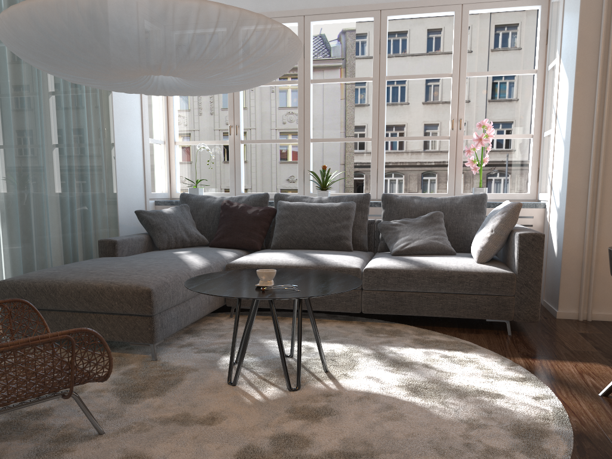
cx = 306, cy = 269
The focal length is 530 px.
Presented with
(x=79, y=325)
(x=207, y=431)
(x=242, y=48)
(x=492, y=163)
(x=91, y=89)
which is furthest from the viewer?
(x=492, y=163)

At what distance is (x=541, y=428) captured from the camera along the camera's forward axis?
6.56ft

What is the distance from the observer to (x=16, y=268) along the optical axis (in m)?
3.35

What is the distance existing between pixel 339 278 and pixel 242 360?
615 mm

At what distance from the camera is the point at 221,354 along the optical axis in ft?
9.55

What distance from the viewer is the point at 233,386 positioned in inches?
95.3

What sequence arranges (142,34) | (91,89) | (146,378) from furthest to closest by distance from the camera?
(91,89)
(146,378)
(142,34)

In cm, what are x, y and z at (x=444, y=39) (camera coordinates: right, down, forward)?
(1423, -2360, 5435)

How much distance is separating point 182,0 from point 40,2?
55 centimetres

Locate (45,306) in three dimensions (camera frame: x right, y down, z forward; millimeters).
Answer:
(-1421, 202, 2879)

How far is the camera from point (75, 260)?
12.8 ft

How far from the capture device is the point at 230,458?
1780mm

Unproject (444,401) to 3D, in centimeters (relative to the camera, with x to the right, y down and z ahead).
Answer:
(59, 56, 226)

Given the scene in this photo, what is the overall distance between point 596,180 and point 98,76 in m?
3.18

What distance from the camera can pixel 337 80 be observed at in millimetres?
4815

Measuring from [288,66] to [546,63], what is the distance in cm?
275

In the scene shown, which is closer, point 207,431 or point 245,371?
point 207,431

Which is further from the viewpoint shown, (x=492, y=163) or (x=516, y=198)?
(x=492, y=163)

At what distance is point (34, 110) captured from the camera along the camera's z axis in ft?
11.3

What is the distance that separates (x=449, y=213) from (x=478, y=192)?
55 cm

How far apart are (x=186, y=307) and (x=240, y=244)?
1.20 m

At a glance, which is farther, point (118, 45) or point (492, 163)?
point (492, 163)

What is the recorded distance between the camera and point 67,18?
6.76 feet
